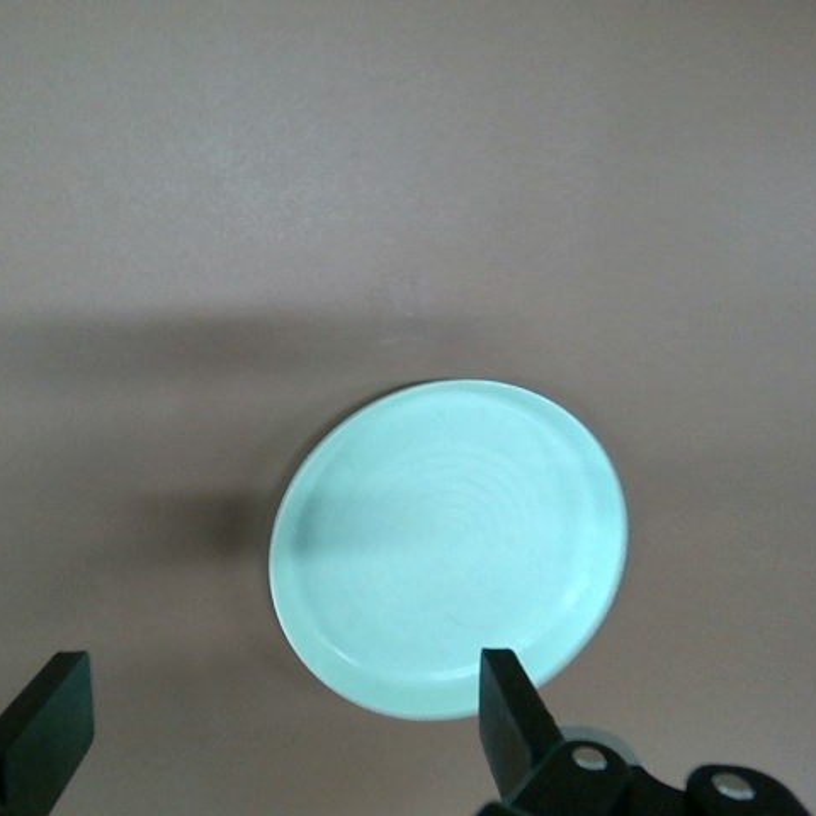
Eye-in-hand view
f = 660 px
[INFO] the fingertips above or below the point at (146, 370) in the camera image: below
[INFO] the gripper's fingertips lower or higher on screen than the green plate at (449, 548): lower
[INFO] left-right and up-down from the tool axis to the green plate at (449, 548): 7.5 centimetres to the right / 2.4 centimetres down
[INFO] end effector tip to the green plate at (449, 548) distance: 20.0 centimetres
